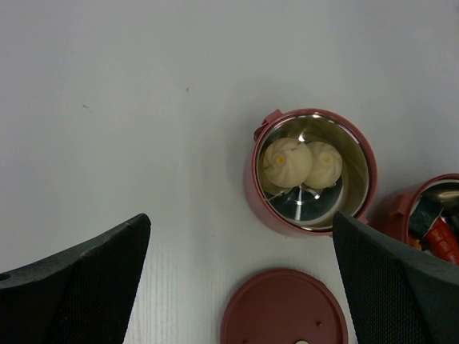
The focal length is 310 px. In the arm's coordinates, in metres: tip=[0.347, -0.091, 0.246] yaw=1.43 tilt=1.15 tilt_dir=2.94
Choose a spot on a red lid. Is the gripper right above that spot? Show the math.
Red lid: at (283, 317)
Spot straight below the gripper: (216, 246)
Error right in the picture ~ 0.079 m
Error up in the picture ~ -0.080 m
Picture right, in the arm's axes = (cos(yaw), sin(yaw)) = (cos(1.43), sin(1.43)) = (0.140, 0.990)
Picture up, in the arm's axes = (-sin(yaw), cos(yaw)) = (-0.990, 0.140)
Move = error right * picture right + error up * picture up = 0.079 * (0.140, 0.990) + (-0.080) * (-0.990, 0.140) = (0.090, 0.067) m
New position = tip + move = (0.347, -0.091) + (0.090, 0.067) = (0.437, -0.024) m
Length of the move = sqrt(0.090**2 + 0.067**2) = 0.112 m
Lined up (within 0.02 m)? 0.112 >= 0.02, so no
